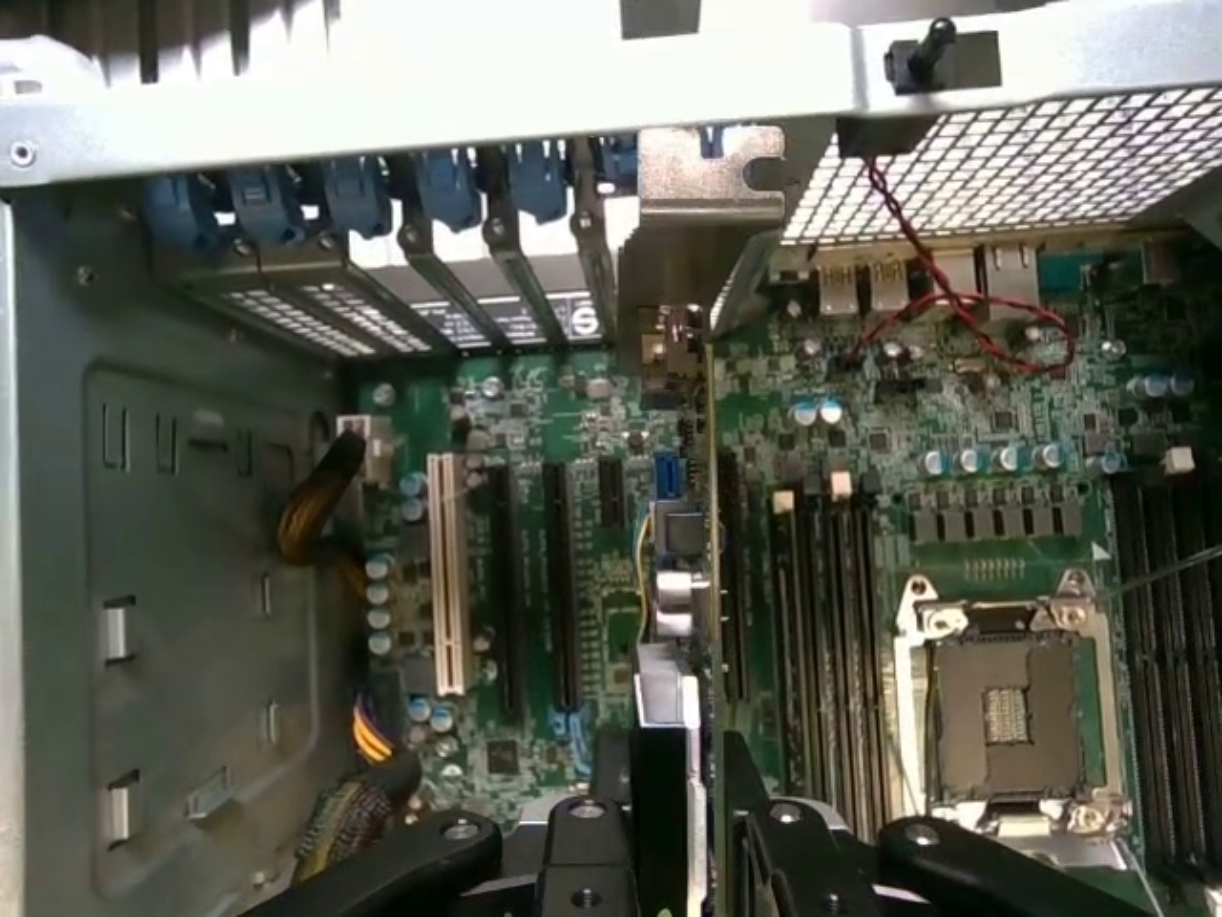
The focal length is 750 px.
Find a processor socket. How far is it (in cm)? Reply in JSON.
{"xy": [1009, 707], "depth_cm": 26.8}
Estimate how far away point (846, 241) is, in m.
0.245
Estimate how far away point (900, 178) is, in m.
0.197
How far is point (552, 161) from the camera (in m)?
0.162
